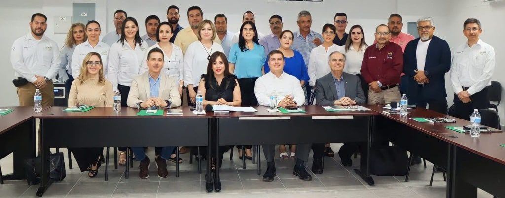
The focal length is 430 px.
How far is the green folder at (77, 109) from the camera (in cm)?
365.6
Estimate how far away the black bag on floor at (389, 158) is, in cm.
380.1
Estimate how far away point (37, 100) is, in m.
3.697
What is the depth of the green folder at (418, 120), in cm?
343.4
